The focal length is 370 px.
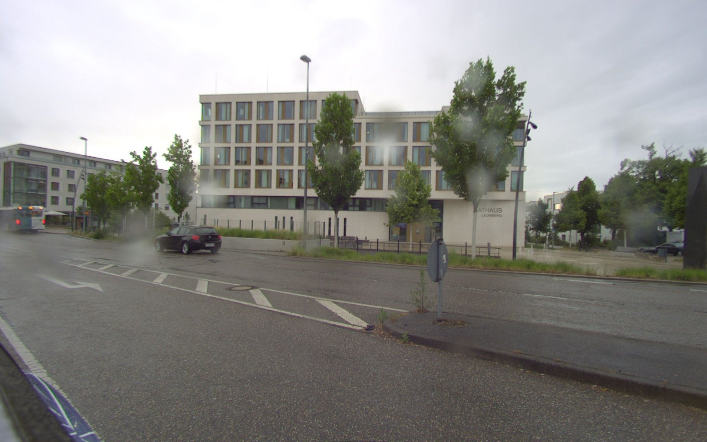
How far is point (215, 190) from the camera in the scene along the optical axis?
180 ft

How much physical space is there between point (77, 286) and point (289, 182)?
44.7m

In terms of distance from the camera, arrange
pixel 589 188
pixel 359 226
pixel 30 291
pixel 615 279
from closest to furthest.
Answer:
pixel 30 291 < pixel 615 279 < pixel 359 226 < pixel 589 188

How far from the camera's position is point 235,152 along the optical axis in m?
54.8

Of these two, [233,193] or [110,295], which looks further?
[233,193]

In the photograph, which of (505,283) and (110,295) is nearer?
(110,295)

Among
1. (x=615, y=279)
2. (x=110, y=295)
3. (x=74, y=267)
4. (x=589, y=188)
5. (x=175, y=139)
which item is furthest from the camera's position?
(x=589, y=188)

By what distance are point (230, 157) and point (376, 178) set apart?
21973 millimetres

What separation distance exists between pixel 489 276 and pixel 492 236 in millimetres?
41671

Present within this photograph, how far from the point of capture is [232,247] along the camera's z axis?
21.2 metres

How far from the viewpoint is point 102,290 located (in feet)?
28.0

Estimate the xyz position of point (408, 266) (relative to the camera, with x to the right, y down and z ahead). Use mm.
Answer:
(2272, 1695, 13675)

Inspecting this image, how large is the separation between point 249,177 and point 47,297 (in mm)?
47726

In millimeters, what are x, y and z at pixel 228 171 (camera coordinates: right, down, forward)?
(-17757, -7044, 54560)

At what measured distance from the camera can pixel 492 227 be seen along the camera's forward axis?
163 feet

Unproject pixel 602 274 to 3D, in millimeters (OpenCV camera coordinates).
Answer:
(8064, 1673, 11621)

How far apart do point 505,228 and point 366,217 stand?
62.1 ft

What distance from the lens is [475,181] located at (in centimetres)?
1475

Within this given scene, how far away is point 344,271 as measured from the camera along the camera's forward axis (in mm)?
12343

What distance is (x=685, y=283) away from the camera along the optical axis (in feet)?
32.8

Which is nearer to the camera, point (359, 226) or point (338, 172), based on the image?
point (338, 172)

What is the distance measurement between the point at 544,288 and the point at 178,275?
10.2m

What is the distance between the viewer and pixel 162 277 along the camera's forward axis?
35.5 feet
